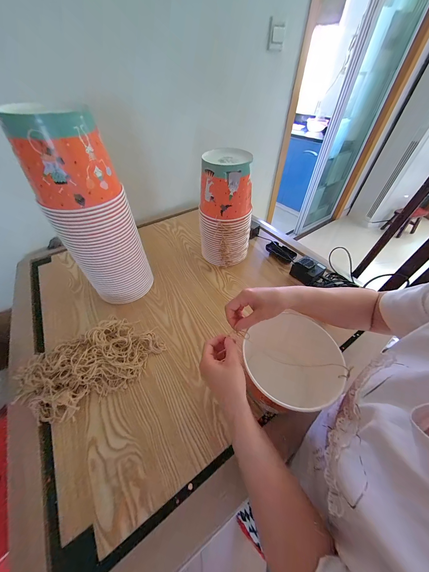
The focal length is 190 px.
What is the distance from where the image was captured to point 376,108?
145.7cm

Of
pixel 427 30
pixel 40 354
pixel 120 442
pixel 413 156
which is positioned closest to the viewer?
pixel 120 442

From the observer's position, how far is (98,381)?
40.3 centimetres

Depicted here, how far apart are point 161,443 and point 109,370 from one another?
0.171 m

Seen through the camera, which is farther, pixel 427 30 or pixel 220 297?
pixel 427 30

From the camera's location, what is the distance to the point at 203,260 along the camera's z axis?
0.675 metres

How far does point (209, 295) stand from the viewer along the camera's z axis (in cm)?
57.6

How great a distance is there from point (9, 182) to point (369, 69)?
196.2 centimetres

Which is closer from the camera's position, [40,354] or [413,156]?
[40,354]

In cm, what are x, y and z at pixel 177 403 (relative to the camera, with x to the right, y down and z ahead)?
(-7.4, 23.7, 39.0)

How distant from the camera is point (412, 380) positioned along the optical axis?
228 mm

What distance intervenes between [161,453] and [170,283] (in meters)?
0.406

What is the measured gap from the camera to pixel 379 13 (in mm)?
926

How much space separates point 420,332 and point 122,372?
510 millimetres

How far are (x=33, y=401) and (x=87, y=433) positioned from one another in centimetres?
12.6

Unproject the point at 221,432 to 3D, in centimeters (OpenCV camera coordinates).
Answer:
(1.3, 26.9, 35.6)

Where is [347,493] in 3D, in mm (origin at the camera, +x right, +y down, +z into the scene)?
(137, 214, 200)

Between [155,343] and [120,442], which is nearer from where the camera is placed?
[120,442]

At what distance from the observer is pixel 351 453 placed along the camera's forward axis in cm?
23.2

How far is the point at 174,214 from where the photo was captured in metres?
0.823

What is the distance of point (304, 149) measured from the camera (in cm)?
179.5

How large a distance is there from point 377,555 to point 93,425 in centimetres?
41.5

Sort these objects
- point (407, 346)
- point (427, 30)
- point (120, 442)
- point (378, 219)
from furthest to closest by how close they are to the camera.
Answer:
point (378, 219)
point (427, 30)
point (120, 442)
point (407, 346)
